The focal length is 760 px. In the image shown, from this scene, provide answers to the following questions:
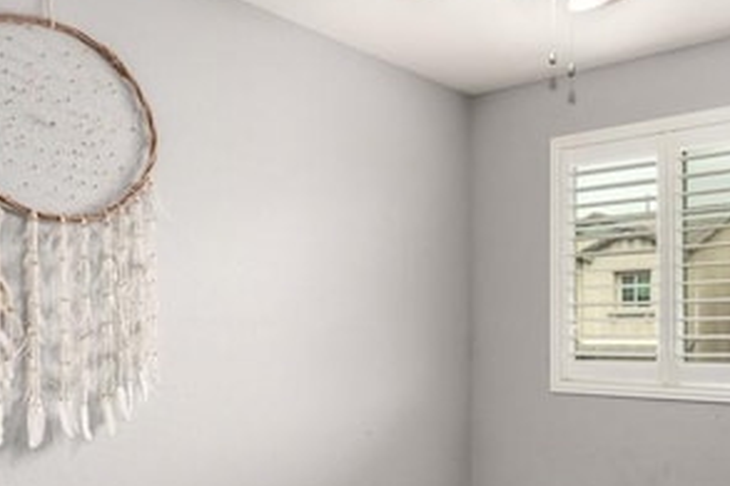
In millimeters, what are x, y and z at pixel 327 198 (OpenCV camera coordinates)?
(-126, -173, 3276)

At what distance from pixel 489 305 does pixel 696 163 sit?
1246 mm

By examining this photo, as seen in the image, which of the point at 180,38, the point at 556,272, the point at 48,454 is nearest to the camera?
the point at 48,454

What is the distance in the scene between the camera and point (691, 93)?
304 cm

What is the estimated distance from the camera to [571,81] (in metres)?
3.50

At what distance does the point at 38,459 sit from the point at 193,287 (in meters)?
0.72

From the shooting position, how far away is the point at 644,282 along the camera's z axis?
3134 millimetres

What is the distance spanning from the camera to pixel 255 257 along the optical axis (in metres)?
3.02

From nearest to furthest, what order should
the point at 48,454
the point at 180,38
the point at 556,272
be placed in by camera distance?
the point at 48,454, the point at 180,38, the point at 556,272

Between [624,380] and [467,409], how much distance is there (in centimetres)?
91

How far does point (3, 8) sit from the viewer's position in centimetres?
252

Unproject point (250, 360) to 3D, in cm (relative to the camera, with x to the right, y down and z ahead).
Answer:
(-40, 45, 296)

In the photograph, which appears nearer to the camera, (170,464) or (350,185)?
(170,464)

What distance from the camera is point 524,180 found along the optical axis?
144 inches

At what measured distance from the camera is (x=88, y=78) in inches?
104

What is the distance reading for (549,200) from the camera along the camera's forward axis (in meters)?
3.53

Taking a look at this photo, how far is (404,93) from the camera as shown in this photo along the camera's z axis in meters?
3.64

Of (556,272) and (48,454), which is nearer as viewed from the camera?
(48,454)

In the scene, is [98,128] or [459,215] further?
[459,215]

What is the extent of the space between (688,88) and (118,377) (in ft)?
7.90

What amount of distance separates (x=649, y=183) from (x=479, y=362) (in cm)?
124

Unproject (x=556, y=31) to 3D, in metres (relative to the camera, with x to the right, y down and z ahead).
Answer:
(0.77, -0.83, 3.02)

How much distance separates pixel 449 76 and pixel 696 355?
5.66ft
